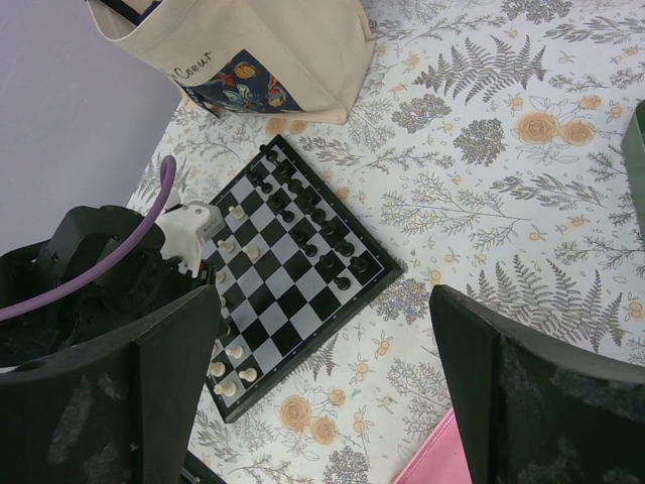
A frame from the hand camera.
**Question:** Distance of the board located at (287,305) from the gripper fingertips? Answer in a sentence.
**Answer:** The board is located 34.3 cm from the end effector's fingertips.

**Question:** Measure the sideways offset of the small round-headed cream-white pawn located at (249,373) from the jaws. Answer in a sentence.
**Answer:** Seen from the wrist camera, the small round-headed cream-white pawn located at (249,373) is offset from the fingertips by 9.1 cm left.

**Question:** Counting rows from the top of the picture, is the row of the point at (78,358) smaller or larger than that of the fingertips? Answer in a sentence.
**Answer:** The row number is larger for the point at (78,358).

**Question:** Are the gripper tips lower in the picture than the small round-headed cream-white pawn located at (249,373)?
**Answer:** No.

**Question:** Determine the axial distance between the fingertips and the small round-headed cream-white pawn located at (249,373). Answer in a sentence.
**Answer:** The forward offset of the small round-headed cream-white pawn located at (249,373) from the gripper's fingertips along the gripper's axis is 10.9 cm.

